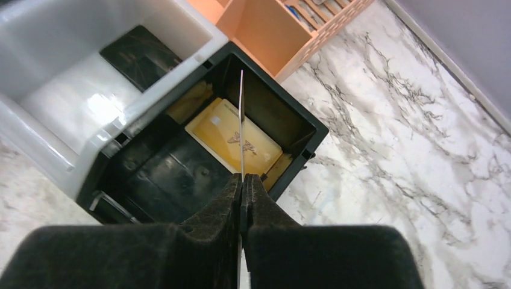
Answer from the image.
If arms enter from the left and right edges of the photo and the nearer arm always does the grasp, should the right arm take the dark card seen at [137, 53]?
Answer:
no
In the camera image, the dark card seen at [137, 53] is absent from which side of the gold credit card seen at [215, 129]: right or left?
Answer:
right
